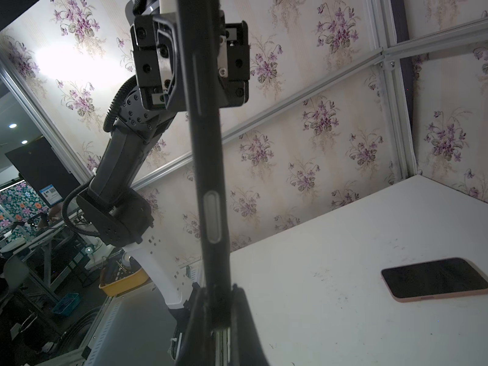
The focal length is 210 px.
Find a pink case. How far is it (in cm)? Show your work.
Location: (435, 278)
Edge pixels: (434, 260), (439, 298)
Apparent span = √((439 − 434)² + (298 − 260)²) = 38 px
Real span ≈ 7.7 cm
Depth = focal length × real span / apparent span = 210 × 7.7 / 38 = 42.6 cm
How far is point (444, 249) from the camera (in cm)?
46.3
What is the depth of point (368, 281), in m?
0.483
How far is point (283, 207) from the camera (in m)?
0.806
